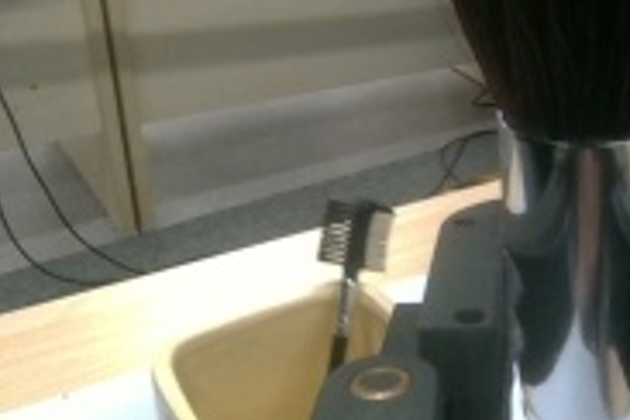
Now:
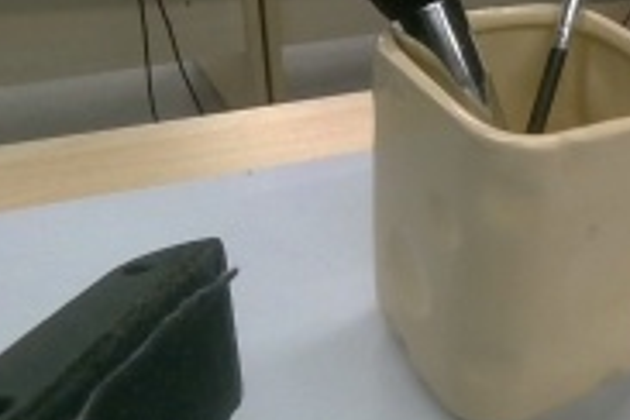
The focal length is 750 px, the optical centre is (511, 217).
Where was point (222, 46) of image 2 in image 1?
[74, 128]
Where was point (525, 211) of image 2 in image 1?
out of view
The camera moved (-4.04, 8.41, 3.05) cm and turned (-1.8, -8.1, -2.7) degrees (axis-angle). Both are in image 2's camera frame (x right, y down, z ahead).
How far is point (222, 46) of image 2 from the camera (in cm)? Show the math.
Match in image 1: (74, 128)
Lens distortion: small
Corrected for the turn = (74, 128) rotated by (1.8, 8.1, 2.7) degrees = (209, 94)
Disparity in y = 94 − 46 = 48 px
Pixels from centre = 94 − 217 = -123 px
Depth = (focal length × move down − pixels from centre × move ahead) ÷ disparity = (750 × 8.41 − (-123) × 3.05) ÷ 48 = (6307.5 − (-375.15)) ÷ 48 = 6682.65 ÷ 48 = 139.2 cm
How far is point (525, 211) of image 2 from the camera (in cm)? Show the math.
Match in image 1: out of view, so can't triangulate
Depth ≈ 18.3 cm
